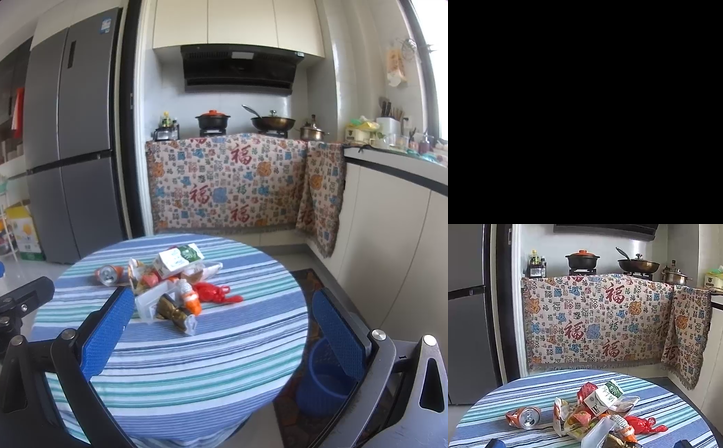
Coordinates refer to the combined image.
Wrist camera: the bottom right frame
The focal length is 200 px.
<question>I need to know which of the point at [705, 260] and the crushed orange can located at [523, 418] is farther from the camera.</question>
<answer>The point at [705, 260]</answer>
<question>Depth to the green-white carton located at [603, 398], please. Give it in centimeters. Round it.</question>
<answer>40 cm</answer>
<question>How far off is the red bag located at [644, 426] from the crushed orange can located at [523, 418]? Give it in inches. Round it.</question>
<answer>11 in</answer>
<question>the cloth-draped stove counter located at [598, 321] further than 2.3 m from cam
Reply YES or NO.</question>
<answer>NO</answer>
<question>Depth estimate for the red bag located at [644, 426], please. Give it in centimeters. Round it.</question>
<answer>40 cm</answer>
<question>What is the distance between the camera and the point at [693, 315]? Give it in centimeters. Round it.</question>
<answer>109 cm</answer>
